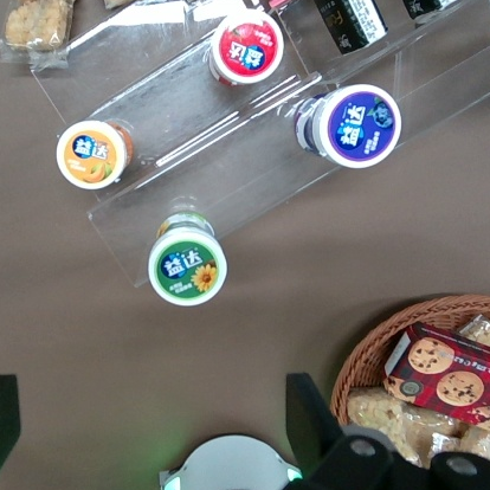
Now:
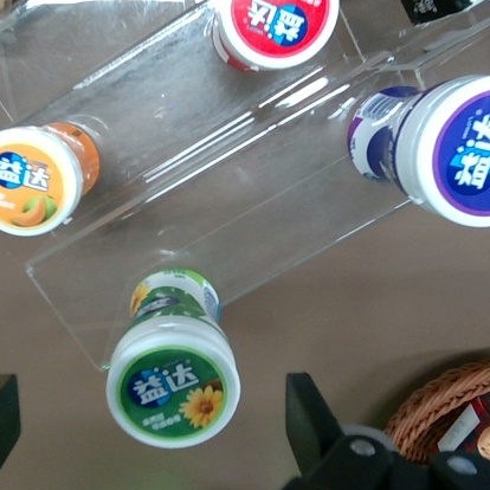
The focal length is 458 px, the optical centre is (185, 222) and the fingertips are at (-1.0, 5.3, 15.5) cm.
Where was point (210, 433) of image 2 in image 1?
[208, 296]
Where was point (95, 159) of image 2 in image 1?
[130, 145]
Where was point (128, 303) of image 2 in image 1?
[155, 235]
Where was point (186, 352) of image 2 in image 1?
[195, 243]
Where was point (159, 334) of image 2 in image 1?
[178, 233]
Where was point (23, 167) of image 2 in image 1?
[92, 144]
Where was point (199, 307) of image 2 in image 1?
[201, 228]
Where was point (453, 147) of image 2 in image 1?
[338, 123]
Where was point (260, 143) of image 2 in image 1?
[240, 130]
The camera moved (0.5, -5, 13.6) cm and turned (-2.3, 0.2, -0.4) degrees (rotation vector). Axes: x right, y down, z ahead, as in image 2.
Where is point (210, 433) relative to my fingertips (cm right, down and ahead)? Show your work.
Same point in image 1: (208, 296)
Lens distortion: small
With the camera's turn undone = (208, 296) rotated by (2.3, -0.2, 0.4) degrees = (206, 277)
Parallax in y = 277 - 433 = -156 px
Pixels from centre = 277 - 222 = 55 px
Depth = (focal length * move down - pixels from centre * move ahead) / parallax = (458 * (-5) - 55 * 13.6) / (-156) = (-2290 - 748) / (-156) = -3038 / (-156) = 19.5 cm
Right of the camera = (x - centre x) * depth / focal length = (210 - 185) * 19.5 / 458 = 1.1 cm
Down from the camera = (y - centre y) * depth / focal length = (433 - 222) * 19.5 / 458 = 9.0 cm
From the fingertips = (right, down, depth) - fingertips = (1.1, 9.0, 19.5) - (-1.0, 5.3, 15.5) = (2.1, 3.7, 4.0) cm
Is that point where the fingertips would close? no
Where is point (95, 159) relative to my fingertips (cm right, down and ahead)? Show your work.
Same point in image 1: (130, 145)
Lens distortion: small
With the camera's turn undone = (130, 145) rotated by (2.3, -0.2, 0.4) degrees = (129, 126)
Parallax in x = 129 - 95 = 34 px
Pixels from centre = 129 - 185 = -56 px
Depth = (focal length * move right - pixels from centre * move ahead) / parallax = (458 * 0.5 - (-56) * 13.6) / 34 = (229 - (-761.6)) / 34 = 990.6 / 34 = 29.1 cm
Right of the camera = (x - centre x) * depth / focal length = (95 - 185) * 29.1 / 458 = -5.7 cm
Down from the camera = (y - centre y) * depth / focal length = (159 - 222) * 29.1 / 458 = -4.0 cm
From the fingertips = (right, down, depth) - fingertips = (-5.7, -4.0, 29.1) - (-1.0, 5.3, 15.5) = (-4.7, -9.3, 13.6) cm
Is that point where the fingertips would close? no
